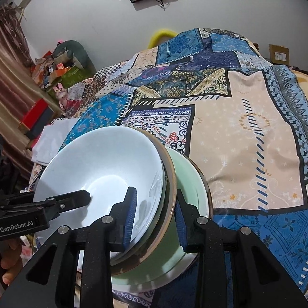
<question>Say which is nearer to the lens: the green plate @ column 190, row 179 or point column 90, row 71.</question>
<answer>the green plate @ column 190, row 179</answer>
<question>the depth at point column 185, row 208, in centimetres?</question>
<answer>about 9 cm</answer>
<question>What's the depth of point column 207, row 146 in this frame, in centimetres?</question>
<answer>about 19 cm</answer>
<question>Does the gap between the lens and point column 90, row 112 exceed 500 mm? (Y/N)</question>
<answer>N</answer>
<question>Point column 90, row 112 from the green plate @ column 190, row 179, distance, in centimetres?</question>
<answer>about 37 cm</answer>
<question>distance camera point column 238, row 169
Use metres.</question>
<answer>about 0.16 m</answer>
